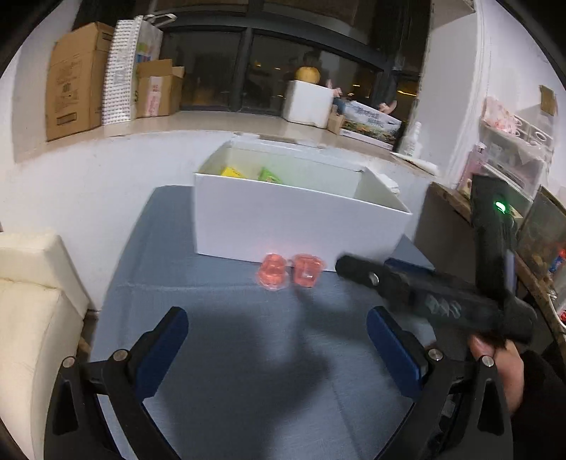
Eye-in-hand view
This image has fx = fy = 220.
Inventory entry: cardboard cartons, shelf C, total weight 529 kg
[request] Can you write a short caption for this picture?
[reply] Two small reddish objects sit in front of a white open box on a blue-grey table, with a gripper's jaws in the foreground.
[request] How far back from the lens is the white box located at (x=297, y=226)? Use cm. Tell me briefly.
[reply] 26.6 cm.
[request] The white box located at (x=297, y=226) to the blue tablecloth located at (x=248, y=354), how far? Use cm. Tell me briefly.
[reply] Close to 15.8 cm.
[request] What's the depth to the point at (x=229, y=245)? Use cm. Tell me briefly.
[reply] Roughly 28.5 cm from the viewpoint.
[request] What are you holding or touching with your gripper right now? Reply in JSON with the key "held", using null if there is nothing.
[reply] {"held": null}
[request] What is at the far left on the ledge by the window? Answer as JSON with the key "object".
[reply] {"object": "brown cardboard box"}
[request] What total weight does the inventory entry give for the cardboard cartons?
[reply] The entry gives a total weight of 529 kg.
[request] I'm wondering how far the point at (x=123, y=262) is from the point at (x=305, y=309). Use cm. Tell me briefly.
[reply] Roughly 25.5 cm.
